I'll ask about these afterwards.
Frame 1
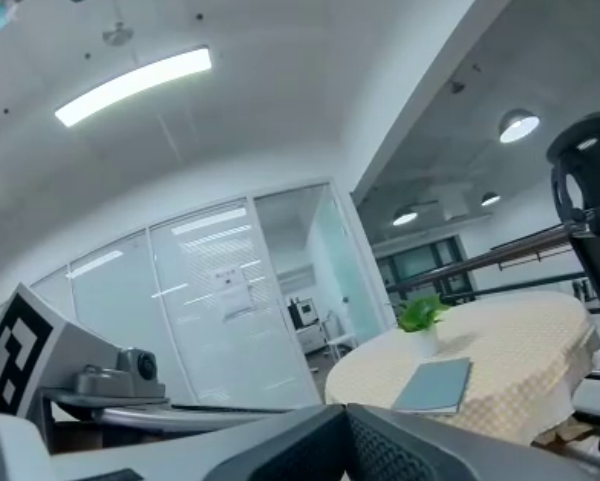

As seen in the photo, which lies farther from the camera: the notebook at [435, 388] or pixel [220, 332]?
That's pixel [220, 332].
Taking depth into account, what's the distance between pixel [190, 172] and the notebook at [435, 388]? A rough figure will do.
Close to 283 cm.
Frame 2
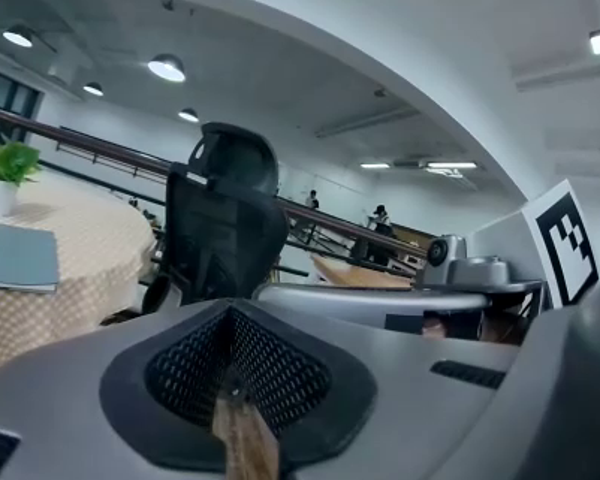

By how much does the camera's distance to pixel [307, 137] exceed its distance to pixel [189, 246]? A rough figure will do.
By about 471 cm.
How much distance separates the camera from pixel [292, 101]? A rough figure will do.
Close to 407 cm.
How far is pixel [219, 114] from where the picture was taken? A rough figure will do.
455 cm.
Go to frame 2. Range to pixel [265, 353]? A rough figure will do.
Approximately 9 cm.
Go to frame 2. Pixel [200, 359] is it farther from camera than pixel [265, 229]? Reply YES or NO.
NO
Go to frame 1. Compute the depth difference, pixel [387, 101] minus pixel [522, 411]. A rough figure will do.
142 cm farther.
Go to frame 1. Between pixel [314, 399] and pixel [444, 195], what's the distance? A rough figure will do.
Roughly 506 cm in a straight line.
